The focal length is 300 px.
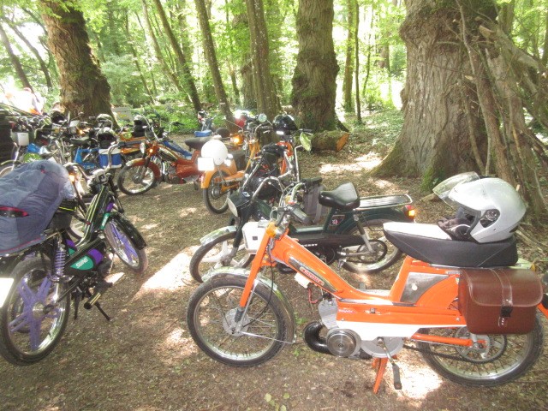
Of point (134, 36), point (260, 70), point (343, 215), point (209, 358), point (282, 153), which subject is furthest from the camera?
point (134, 36)

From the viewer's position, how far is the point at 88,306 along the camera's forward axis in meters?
2.79

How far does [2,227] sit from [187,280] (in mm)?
1952

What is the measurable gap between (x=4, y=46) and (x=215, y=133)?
21267mm

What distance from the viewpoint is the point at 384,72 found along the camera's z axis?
17.8 metres

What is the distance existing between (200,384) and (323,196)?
6.61 ft

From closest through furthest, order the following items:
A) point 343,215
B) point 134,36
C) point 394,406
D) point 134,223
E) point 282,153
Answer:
point 394,406 < point 343,215 < point 282,153 < point 134,223 < point 134,36

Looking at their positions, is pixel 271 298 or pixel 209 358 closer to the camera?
pixel 271 298

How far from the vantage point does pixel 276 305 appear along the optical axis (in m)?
2.28

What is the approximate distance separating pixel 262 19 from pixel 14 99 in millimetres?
7057

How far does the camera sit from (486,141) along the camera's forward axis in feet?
15.3

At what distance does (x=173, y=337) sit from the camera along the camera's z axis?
2895mm

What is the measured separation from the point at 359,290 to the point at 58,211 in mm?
2785

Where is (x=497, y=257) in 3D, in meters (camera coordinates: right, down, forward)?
(1.35, 0.31, 1.82)

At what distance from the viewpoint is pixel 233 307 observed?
102 inches

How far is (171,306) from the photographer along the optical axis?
3.32 metres

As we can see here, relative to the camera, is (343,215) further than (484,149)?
No

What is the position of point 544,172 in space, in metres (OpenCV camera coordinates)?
(3.12, -0.38, 3.46)

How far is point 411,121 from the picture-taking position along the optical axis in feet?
17.1

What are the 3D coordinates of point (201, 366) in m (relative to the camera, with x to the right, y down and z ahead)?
(-0.62, 1.38, 2.59)

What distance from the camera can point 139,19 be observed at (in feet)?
84.1

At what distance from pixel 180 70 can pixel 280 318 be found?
13.6 meters

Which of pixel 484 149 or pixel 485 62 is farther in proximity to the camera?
pixel 484 149
